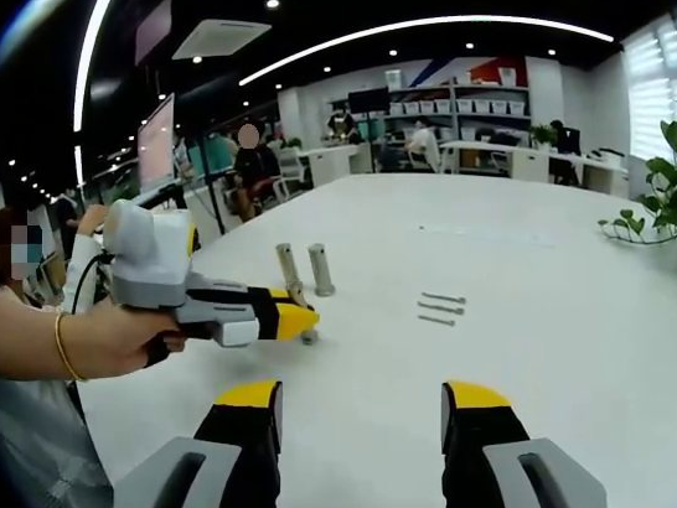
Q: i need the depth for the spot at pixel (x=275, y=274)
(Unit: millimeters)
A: ~403 mm
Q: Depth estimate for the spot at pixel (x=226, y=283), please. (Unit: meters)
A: ~0.237 m
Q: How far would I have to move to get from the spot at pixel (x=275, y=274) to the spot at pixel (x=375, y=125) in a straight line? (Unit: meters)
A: ~4.090 m
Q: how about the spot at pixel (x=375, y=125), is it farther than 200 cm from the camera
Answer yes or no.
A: Yes
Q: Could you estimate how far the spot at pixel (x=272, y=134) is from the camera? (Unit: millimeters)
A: ~5723 mm
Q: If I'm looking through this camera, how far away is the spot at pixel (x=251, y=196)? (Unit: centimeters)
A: ~224.2 cm
